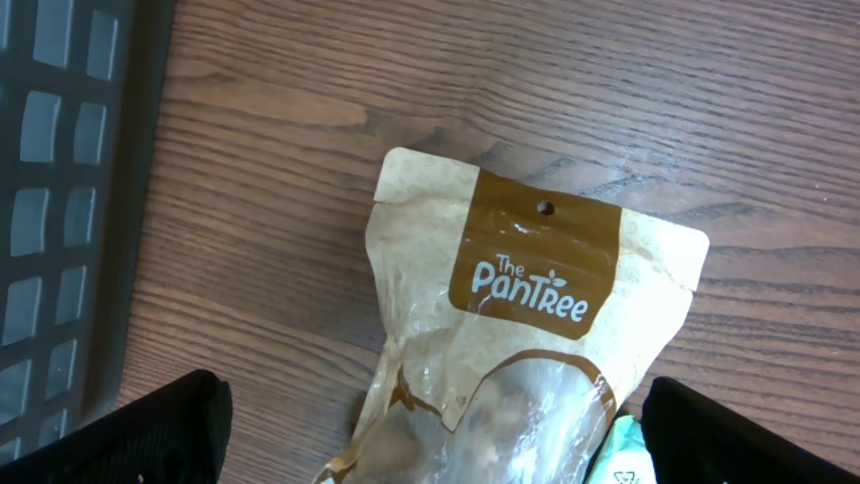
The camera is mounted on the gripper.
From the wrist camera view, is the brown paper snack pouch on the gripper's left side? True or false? False
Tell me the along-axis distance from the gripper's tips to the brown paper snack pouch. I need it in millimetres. 88 mm
